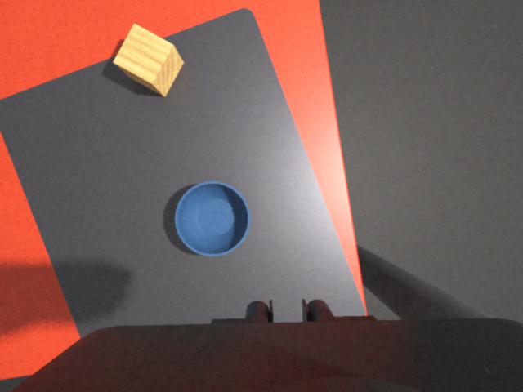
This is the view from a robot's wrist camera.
Operator: Should the end effector go left or right so it's aligned with the bowl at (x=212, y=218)?
Robot: Left
Operator: What is the forward (approach-axis) distance from the jaw tips to the cube?
Robot: Approx. 22.2 cm
Operator: Distance between end-effector fingertips and the point at (x=190, y=170)?
Robot: Approx. 31.5 cm
Operator: For the fingers to point straight at the cube, how much horizontal and vertical travel is needed?
Robot: Left: 14.8 cm, up: 22.3 cm
Operator: in my own camera frame should I move up or down so I'm pointing straight at the bowl
Robot: Up
